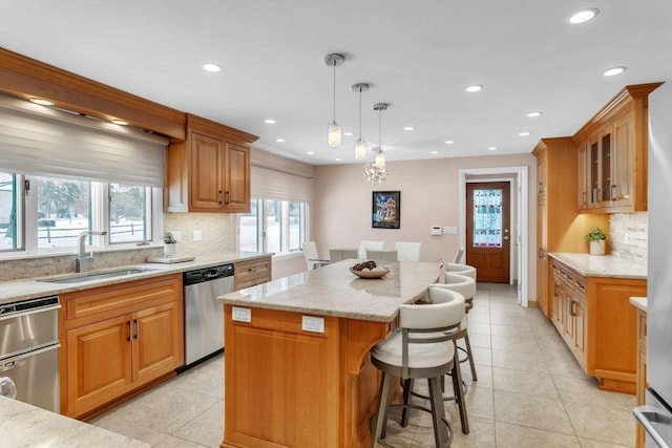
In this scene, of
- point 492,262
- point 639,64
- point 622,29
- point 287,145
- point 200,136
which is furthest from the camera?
point 492,262

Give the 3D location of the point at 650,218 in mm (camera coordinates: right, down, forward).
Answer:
(1218, -20, 1422)

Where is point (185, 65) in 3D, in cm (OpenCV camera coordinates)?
(-102, -107, 249)

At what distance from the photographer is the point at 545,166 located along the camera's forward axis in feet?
16.0

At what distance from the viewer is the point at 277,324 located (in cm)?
196

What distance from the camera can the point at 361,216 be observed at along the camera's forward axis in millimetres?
6754

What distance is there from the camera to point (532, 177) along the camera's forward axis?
5.68 m

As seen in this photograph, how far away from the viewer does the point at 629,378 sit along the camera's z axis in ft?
9.39

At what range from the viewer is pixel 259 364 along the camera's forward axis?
6.57 ft

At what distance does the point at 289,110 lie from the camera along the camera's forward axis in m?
3.54

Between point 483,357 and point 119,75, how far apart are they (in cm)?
394

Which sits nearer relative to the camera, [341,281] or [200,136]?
[341,281]

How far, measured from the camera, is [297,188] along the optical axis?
6.48 metres

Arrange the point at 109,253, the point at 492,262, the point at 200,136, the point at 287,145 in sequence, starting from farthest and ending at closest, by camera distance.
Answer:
the point at 492,262 → the point at 287,145 → the point at 200,136 → the point at 109,253

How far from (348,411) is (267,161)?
166 inches

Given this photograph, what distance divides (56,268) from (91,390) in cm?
98

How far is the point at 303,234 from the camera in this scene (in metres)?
6.91

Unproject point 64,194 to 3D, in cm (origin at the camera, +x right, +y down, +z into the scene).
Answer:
(-218, -24, 295)

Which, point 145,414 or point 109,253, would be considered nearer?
point 145,414

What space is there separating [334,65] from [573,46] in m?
1.46

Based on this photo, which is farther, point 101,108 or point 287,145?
point 287,145

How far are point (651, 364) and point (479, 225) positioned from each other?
6.52 metres

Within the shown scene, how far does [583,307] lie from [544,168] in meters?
2.48
